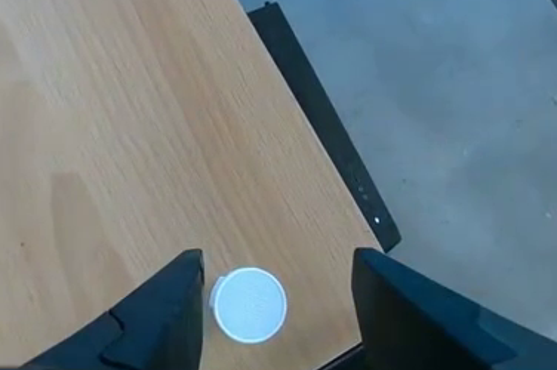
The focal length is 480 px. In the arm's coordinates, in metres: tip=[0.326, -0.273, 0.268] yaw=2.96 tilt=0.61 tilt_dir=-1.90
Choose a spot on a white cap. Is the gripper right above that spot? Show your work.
White cap: at (249, 298)
Going straight down, the gripper lands at: (253, 280)
Offset right in the picture ≈ -0.001 m
Offset up in the picture ≈ -0.006 m
Picture right, in the arm's axes = (cos(yaw), sin(yaw)) = (cos(2.96), sin(2.96)) = (-0.984, 0.181)
Picture up, in the arm's axes = (-sin(yaw), cos(yaw)) = (-0.181, -0.984)
Move = offset right × picture right + offset up × picture up = -0.001 × (-0.984, 0.181) + (-0.006) × (-0.181, -0.984) = (0.002, 0.006) m
Goal = tip + move = (0.326, -0.273) + (0.002, 0.006) = (0.328, -0.267) m
Length of the move = √(0.002² + 0.006²) = 0.006 m
Lined up (within 0.02 m)? 0.006 < 0.02, so yes
